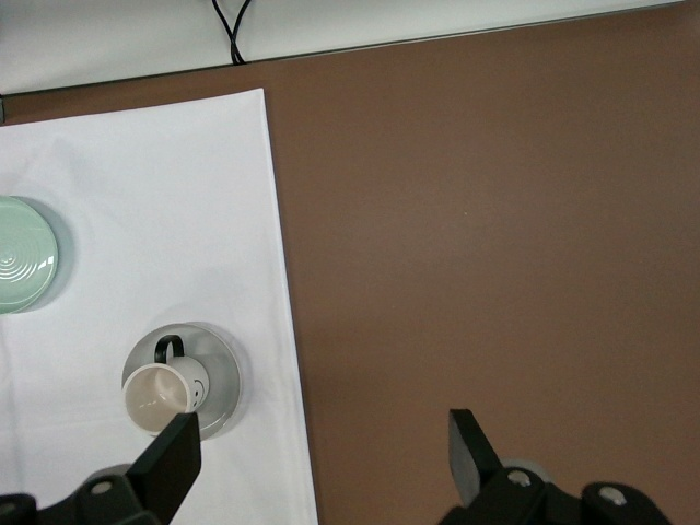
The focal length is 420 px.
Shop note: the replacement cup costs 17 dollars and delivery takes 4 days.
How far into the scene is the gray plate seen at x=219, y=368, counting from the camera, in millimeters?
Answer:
643 millimetres from the camera.
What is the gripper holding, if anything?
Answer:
The gripper isn't holding anything; its jaws are open and apart.
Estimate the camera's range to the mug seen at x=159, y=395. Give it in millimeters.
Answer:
626 millimetres.
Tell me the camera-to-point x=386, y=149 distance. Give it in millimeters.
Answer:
It's about 649 millimetres away.
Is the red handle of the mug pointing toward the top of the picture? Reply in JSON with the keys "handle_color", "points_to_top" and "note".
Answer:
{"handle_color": "black", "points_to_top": true, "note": "The mug's handle is black, not red."}
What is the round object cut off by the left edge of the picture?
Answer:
It is a mint-green, plate-like dish with rings in its middle.
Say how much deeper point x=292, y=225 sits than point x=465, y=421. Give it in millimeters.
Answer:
About 517 millimetres.
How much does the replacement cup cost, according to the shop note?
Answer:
17 dollars
